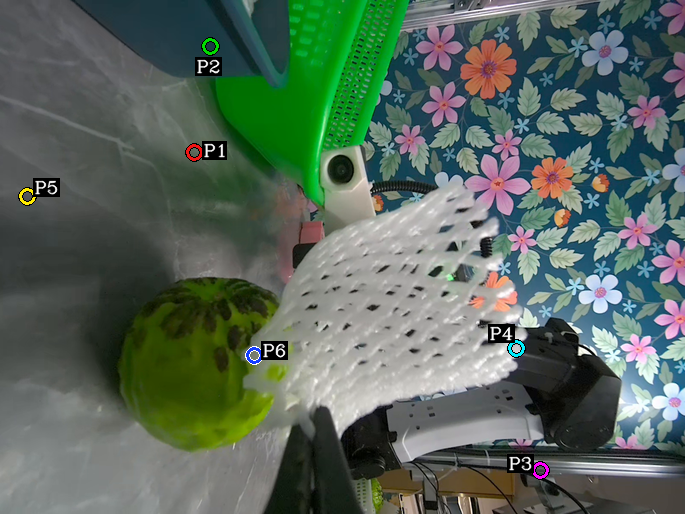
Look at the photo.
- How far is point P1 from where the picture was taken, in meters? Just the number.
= 0.18
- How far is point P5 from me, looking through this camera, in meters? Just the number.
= 0.08
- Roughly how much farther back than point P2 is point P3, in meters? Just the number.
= 0.70
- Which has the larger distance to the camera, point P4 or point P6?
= point P4
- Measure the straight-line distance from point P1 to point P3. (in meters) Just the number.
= 1.06
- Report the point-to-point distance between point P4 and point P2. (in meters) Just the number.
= 0.17
